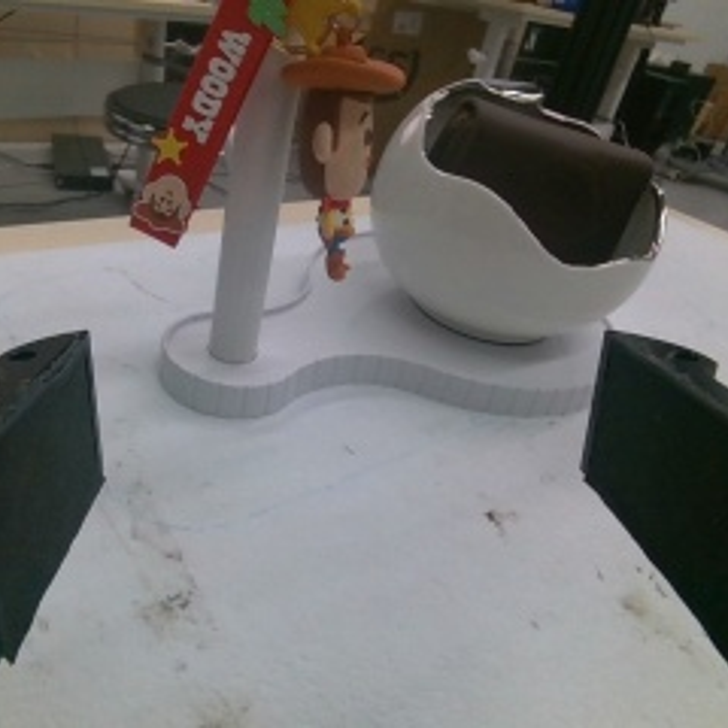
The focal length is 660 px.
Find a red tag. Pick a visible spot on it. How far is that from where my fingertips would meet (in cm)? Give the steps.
Where the fingertips would meet: at (341, 407), depth ≈ 11.4 cm
Red tag: at (238, 37), depth ≈ 19.1 cm
Ahead = object depth − fingertip depth = 19.1 − 11.4 = 7.7 cm
Right of the fingertips ≈ -2.3 cm
Down from the fingertips ≈ -10.2 cm
Total distance = √(ahead² + right² + down²) = √(7.7² + (-2.3)² + (-10.2)²) = 13.0 cm
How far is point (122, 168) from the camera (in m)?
2.163
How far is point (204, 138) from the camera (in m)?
0.198
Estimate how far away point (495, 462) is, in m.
0.266
